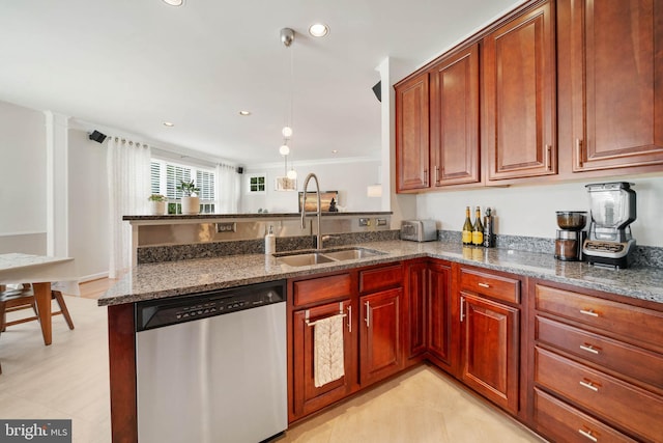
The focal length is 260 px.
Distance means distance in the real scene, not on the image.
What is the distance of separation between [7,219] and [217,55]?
3674 millimetres

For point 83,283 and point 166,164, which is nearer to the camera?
point 83,283

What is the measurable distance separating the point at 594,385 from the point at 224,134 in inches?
218

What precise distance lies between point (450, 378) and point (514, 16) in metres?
2.41

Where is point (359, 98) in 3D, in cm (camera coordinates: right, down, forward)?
(37, -159, 335)

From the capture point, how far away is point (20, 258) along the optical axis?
7.82ft

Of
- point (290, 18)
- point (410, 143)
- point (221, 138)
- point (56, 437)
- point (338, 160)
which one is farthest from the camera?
point (338, 160)

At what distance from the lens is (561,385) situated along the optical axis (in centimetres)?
119

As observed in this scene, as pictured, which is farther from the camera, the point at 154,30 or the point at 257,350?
the point at 154,30

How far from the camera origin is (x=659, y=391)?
3.06ft

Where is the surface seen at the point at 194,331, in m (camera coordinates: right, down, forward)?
(-0.57, 0.45, 1.07)

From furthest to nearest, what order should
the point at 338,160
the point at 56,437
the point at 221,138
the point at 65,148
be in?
the point at 338,160
the point at 221,138
the point at 65,148
the point at 56,437

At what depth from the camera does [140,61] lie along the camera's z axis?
8.21ft

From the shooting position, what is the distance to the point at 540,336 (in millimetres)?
1268

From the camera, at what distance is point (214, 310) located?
112 cm

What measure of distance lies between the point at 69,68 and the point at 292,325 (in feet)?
11.5

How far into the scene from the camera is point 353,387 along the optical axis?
5.11 ft

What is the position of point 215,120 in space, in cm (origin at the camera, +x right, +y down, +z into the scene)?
(-187, -163, 421)

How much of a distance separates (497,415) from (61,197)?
5819mm

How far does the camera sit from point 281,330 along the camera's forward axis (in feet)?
4.21

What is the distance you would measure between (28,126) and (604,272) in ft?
20.6

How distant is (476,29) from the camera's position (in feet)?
6.48

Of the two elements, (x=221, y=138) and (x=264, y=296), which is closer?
(x=264, y=296)
